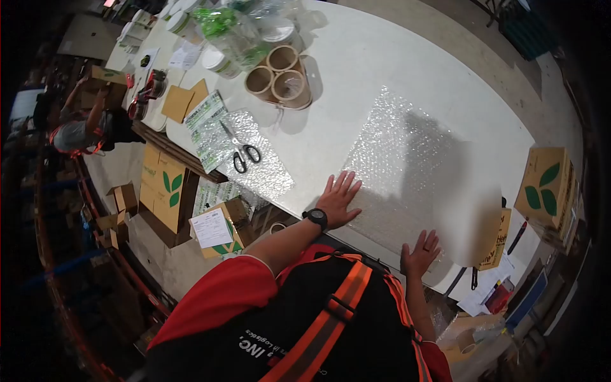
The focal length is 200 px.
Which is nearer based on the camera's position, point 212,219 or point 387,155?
point 387,155

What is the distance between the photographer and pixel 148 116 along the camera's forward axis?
728 mm

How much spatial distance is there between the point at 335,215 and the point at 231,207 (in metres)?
0.467

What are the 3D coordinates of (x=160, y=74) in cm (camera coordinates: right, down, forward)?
(-67.9, -57.4, 62.4)

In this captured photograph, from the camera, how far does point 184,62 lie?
61.9 cm

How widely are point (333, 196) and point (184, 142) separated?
605 mm

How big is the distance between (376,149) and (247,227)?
611mm

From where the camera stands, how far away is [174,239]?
1.112m

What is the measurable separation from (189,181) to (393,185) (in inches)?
36.46

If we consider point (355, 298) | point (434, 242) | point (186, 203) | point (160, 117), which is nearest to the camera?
point (355, 298)

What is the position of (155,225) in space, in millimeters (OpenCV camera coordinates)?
(-1067, 232, 1130)

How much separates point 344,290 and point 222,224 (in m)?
0.630

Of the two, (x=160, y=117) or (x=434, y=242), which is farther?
(x=160, y=117)

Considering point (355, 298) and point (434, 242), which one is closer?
point (355, 298)

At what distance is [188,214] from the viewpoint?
1.002 meters

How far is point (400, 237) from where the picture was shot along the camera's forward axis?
20.55 inches

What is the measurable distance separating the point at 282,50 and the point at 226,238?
28.16 inches

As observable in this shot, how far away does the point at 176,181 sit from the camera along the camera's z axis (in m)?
0.885

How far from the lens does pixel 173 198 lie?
910mm

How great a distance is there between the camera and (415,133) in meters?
0.471

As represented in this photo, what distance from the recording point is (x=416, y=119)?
468 mm

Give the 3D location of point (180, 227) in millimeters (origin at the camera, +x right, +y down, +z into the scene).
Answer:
(-720, 206, 997)

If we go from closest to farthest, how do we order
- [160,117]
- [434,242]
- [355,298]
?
1. [355,298]
2. [434,242]
3. [160,117]
